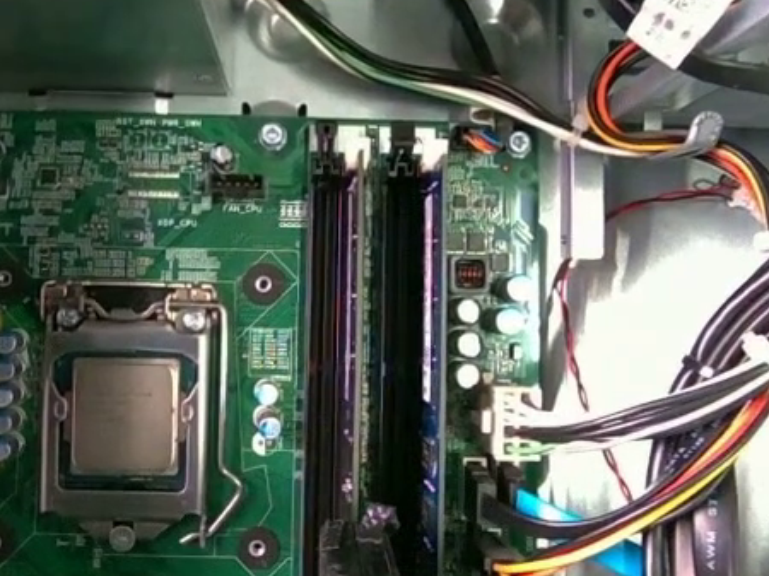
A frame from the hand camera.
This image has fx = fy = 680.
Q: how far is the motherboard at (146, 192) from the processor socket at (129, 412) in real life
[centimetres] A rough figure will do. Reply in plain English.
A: The distance of the processor socket at (129, 412) from the motherboard at (146, 192) is about 6 cm.
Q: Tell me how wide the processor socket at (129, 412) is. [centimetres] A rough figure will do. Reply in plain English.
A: Measured across, the processor socket at (129, 412) comes to 3 cm.
